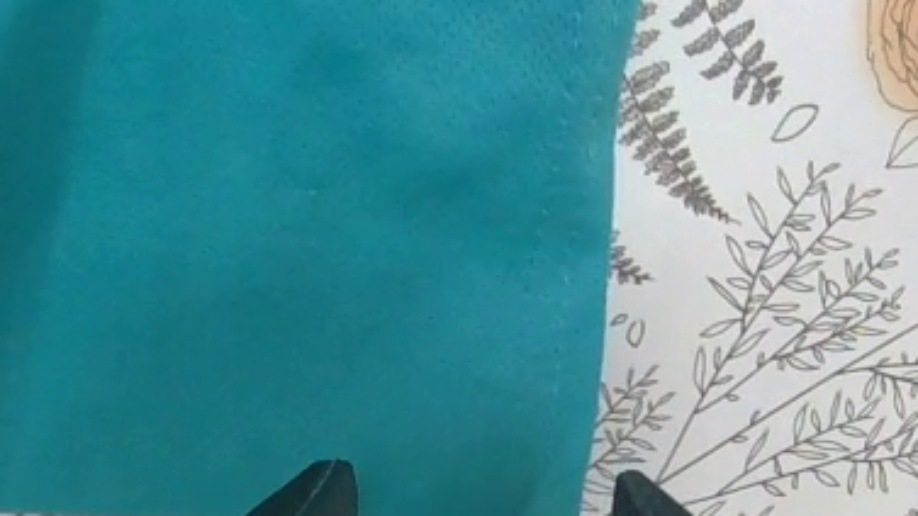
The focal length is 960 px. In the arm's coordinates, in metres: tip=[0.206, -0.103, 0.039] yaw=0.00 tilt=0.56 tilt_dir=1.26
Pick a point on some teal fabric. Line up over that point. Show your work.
Teal fabric: pixel (171, 108)
Going straight down, the gripper lands at: (450, 423)
Gap right in the image ≈ -0.043 m
Gap up in the image ≈ 0.055 m
Image right, in the arm's axes = (cos(yaw), sin(yaw)) = (cos(0.00), sin(0.00)) = (1.000, 0.000)
Image up, in the arm's axes = (-sin(yaw), cos(yaw)) = (0.000, 1.000)
Move = gap right × image right + gap up × image up = -0.043 × (1.000, 0.000) + 0.055 × (0.000, 1.000) = (-0.043, 0.055) m
Goal = tip + move = (0.206, -0.103) + (-0.043, 0.055) = (0.163, -0.048) m
Length of the move = √((-0.043)² + 0.055²) = 0.070 m
Lined up before moving (within 0.02 m)? 0.070 ≥ 0.02, so no
